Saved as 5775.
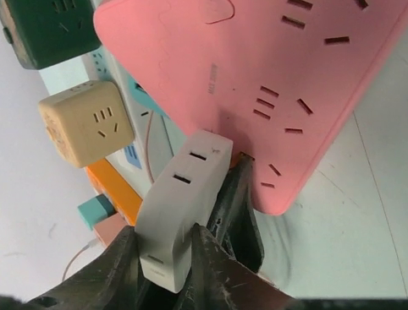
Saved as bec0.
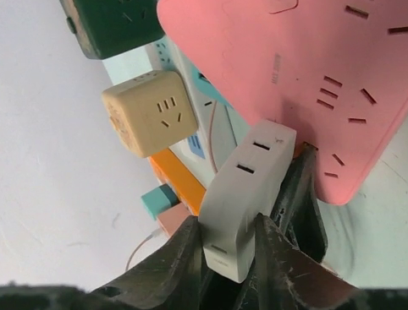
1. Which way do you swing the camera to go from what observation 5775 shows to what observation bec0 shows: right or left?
left
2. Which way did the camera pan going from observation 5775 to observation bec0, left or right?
left
